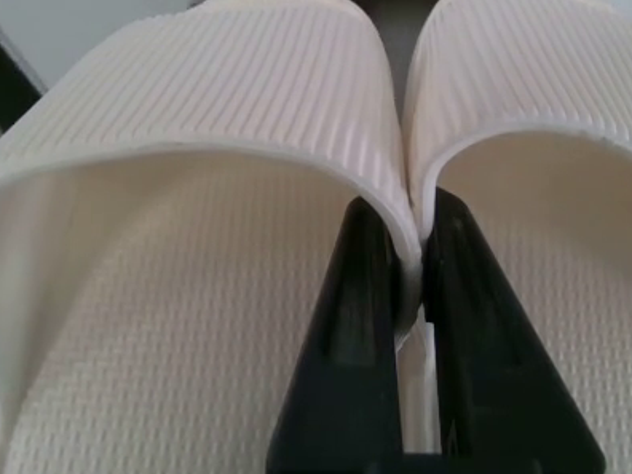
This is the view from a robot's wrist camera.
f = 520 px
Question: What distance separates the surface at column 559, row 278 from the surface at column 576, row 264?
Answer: 0.007 m

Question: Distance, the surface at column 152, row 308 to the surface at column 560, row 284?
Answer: 0.125 m

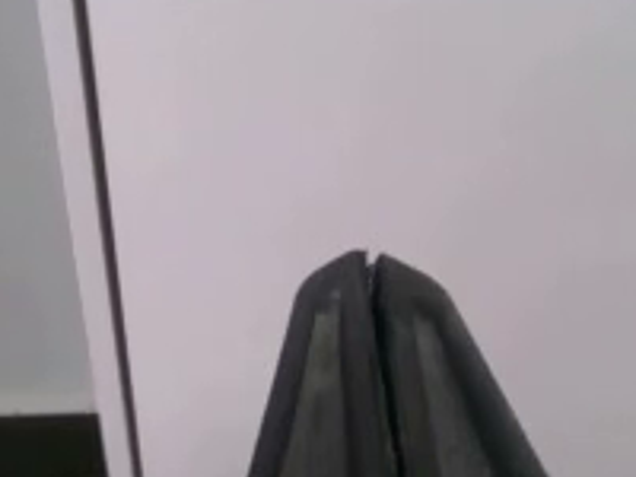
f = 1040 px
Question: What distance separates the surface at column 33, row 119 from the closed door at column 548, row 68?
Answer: 0.439 m

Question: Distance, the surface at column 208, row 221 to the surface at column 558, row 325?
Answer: 0.145 m

